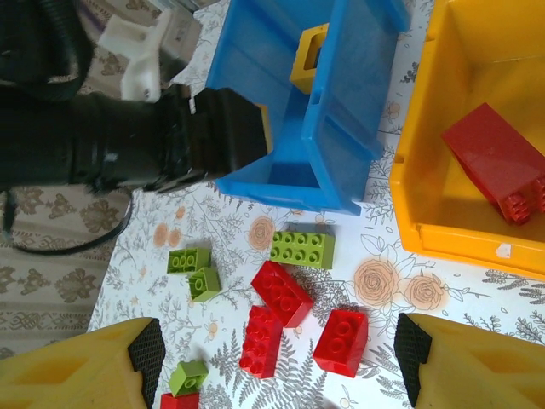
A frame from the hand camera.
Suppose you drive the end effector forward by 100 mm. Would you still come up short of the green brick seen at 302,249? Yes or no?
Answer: Yes
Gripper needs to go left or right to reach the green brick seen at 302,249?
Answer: Right for the green brick seen at 302,249.
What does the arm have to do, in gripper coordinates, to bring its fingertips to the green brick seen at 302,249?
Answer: It's 27 mm to the right, 104 mm down and 204 mm forward.
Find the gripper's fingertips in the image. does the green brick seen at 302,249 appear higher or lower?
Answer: In the image, the green brick seen at 302,249 appears higher than the gripper's fingertips.
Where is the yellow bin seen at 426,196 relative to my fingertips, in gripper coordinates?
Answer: The TCP reaches the yellow bin seen at 426,196 after a tool-frame translation of 112 mm to the right, 27 mm down and 154 mm forward.
